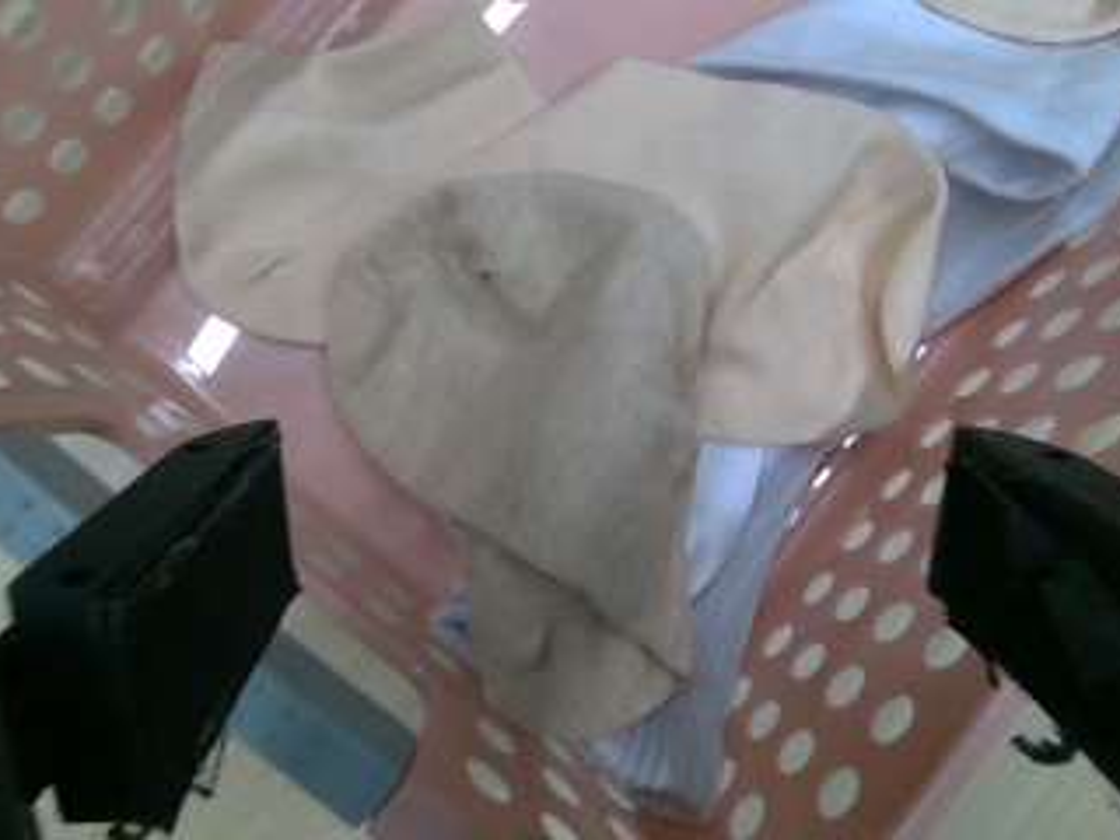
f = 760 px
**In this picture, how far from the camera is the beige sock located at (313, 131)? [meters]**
0.19 m

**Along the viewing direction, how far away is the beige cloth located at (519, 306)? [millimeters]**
169 mm

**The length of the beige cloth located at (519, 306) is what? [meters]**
0.11 m

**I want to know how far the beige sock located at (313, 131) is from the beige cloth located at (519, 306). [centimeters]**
7 cm

